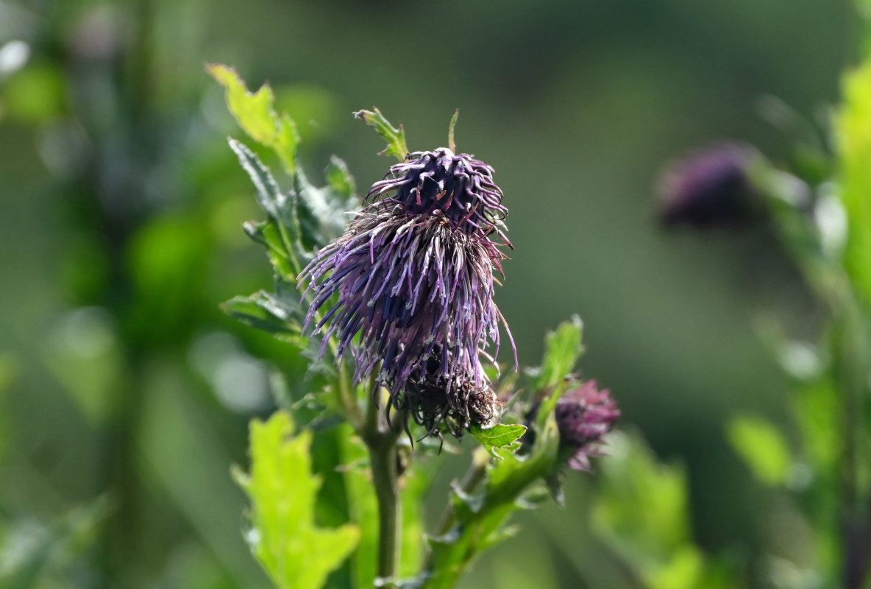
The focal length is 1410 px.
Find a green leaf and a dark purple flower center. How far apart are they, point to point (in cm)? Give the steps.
Green leaf: pixel (277, 214), depth ≈ 23.6 cm
Dark purple flower center: pixel (446, 191), depth ≈ 21.4 cm
Difference in the image plane ≈ 2.8 cm
Depth difference = 23.6 − 21.4 = 2.2 cm
Straight-line distance = √(difference in the image plane² + depth difference²) = √(2.8² + 2.2²) = 3.6 cm
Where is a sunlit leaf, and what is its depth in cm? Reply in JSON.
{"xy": [259, 115], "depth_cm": 24.1}
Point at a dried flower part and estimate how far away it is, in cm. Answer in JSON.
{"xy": [407, 299], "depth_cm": 21.3}
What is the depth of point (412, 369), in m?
0.21
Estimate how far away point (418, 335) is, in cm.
21.5
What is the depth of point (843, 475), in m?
0.35
